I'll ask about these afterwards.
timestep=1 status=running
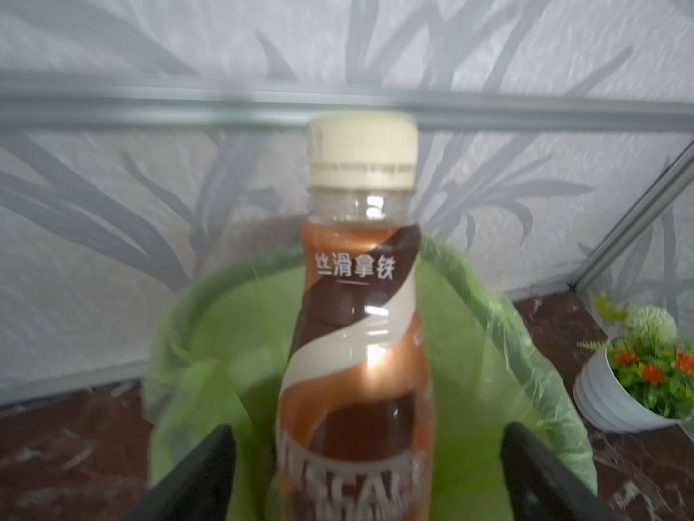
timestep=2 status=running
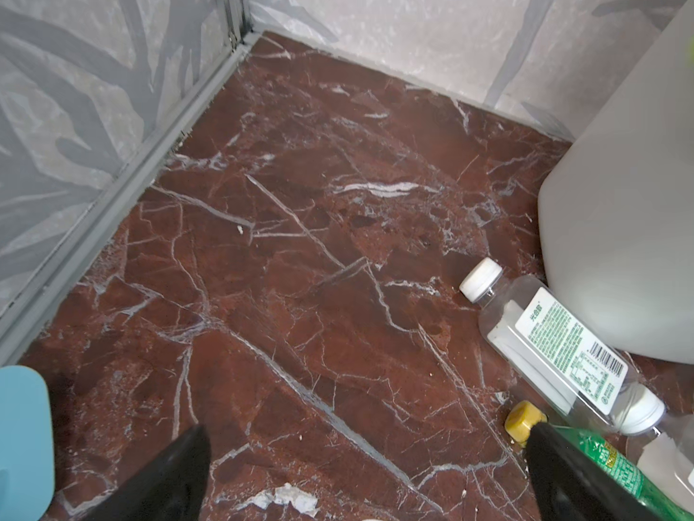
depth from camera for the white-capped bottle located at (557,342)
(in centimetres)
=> 25.8
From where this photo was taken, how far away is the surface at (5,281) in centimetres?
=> 30.5
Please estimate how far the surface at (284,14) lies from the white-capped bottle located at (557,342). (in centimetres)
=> 52.1
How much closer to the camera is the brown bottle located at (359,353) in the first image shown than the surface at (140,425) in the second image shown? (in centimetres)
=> 13.6
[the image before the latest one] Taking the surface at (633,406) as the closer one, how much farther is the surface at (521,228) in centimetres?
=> 13.0
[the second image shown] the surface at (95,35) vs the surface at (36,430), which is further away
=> surface at (95,35)
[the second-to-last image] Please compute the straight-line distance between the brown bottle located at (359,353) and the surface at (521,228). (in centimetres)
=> 55.7
